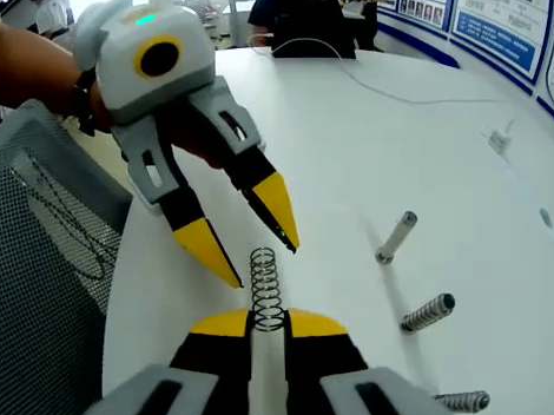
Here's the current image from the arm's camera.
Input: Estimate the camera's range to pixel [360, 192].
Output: 25.3 cm
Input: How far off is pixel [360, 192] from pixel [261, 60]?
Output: 46.4 cm
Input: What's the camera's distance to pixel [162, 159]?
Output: 13.3 cm
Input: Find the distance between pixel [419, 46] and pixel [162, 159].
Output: 352.7 cm
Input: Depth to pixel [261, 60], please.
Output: 53.6 cm
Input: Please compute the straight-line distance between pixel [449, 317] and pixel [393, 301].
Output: 6.1 cm
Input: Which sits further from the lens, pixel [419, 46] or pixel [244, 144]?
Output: Pixel [419, 46]
